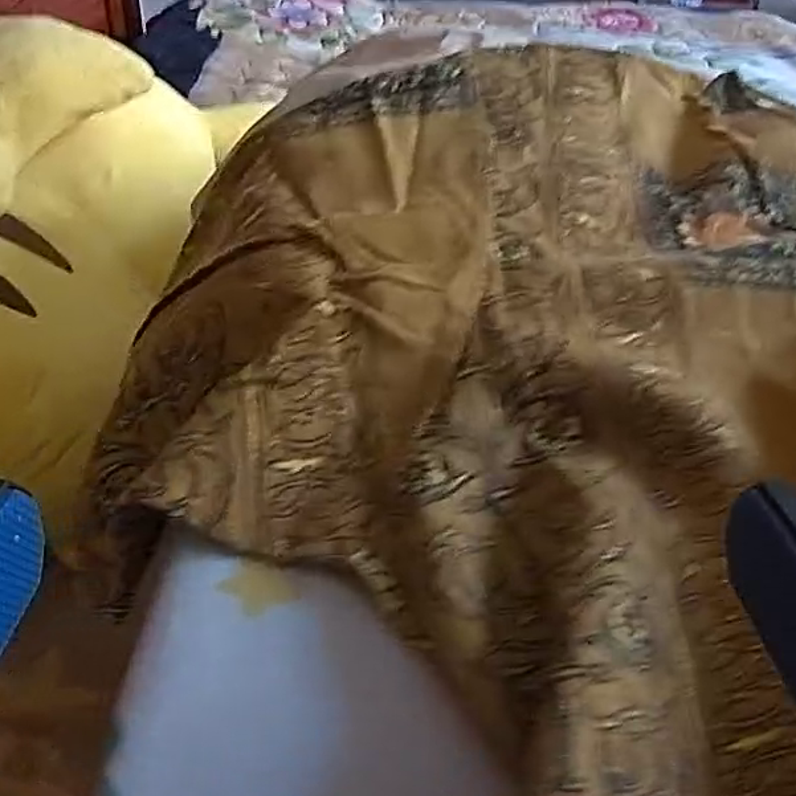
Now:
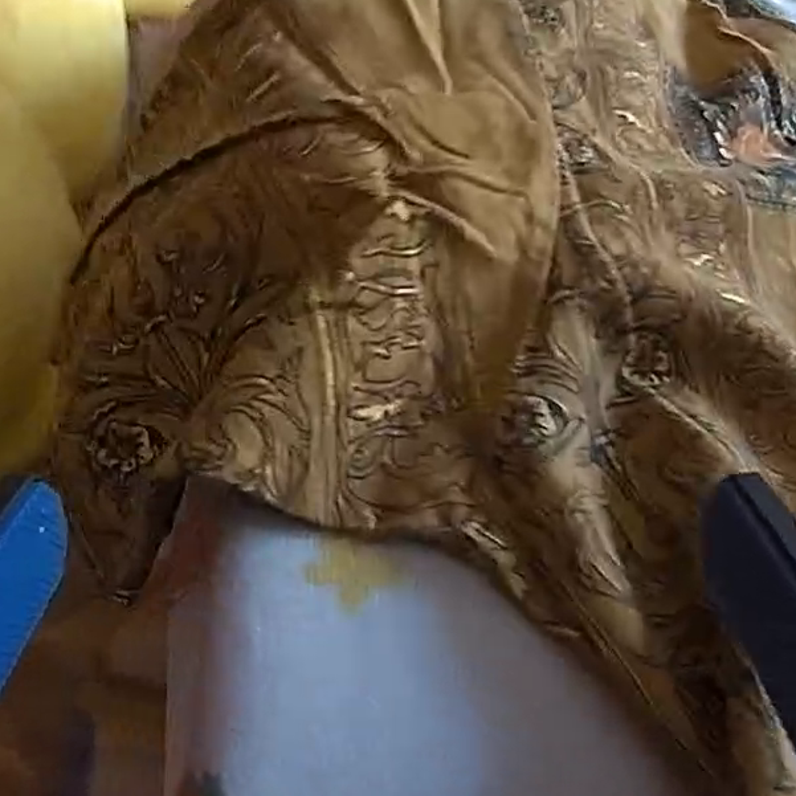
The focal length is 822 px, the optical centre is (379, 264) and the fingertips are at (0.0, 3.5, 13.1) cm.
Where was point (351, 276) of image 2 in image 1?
[277, 359]
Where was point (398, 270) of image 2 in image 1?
[319, 354]
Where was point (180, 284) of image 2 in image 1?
[170, 373]
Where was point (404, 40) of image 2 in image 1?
[374, 170]
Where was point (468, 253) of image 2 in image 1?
[384, 339]
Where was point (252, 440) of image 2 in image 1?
[183, 479]
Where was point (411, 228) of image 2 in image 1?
[333, 321]
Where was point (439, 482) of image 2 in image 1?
[339, 521]
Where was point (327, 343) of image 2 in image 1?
[252, 410]
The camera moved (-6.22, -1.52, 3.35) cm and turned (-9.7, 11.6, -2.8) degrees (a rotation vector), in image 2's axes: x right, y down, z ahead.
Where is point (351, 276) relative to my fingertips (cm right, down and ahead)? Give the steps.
In image 1: (277, 359)
Lens distortion: small
Without the rotation = (277, 359) rotated by (9.7, -11.6, 2.8) degrees = (100, 211)
Parallax in x = 100 - 351 = -251 px
Pixels from centre = 100 - 379 = -279 px
Depth = (focal length * move right - pixels from centre * move ahead) / parallax = (822 * (-6.22) - (-279) * 3.35) / (-251) = (-5112.84 - (-934.65)) / (-251) = -4178.19 / (-251) = 16.6 cm
Right of the camera = (x - centre x) * depth / focal length = (351 - 379) * 16.6 / 822 = -0.6 cm
Down from the camera = (y - centre y) * depth / focal length = (276 - 264) * 16.6 / 822 = 0.2 cm
From the fingertips = (right, down, depth) - fingertips = (-0.6, 0.2, 16.6) - (0.0, 3.5, 13.1) = (-0.6, -3.3, 3.5) cm
If I closed now, would that point be between the fingertips? no
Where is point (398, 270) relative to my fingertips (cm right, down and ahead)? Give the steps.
In image 1: (319, 354)
Lens distortion: small
Without the rotation = (319, 354) rotated by (9.7, -11.6, 2.8) degrees = (146, 207)
Parallax in x = 146 - 398 = -252 px
Pixels from centre = 146 - 379 = -233 px
Depth = (focal length * move right - pixels from centre * move ahead) / parallax = (822 * (-6.22) - (-233) * 3.35) / (-252) = (-5112.84 - (-780.55)) / (-252) = -4332.29 / (-252) = 17.2 cm
Right of the camera = (x - centre x) * depth / focal length = (398 - 379) * 17.2 / 822 = 0.4 cm
Down from the camera = (y - centre y) * depth / focal length = (270 - 264) * 17.2 / 822 = 0.1 cm
From the fingertips = (right, down, depth) - fingertips = (0.4, 0.1, 17.2) - (0.0, 3.5, 13.1) = (0.4, -3.4, 4.1) cm
If I closed now, would that point be between the fingertips? no
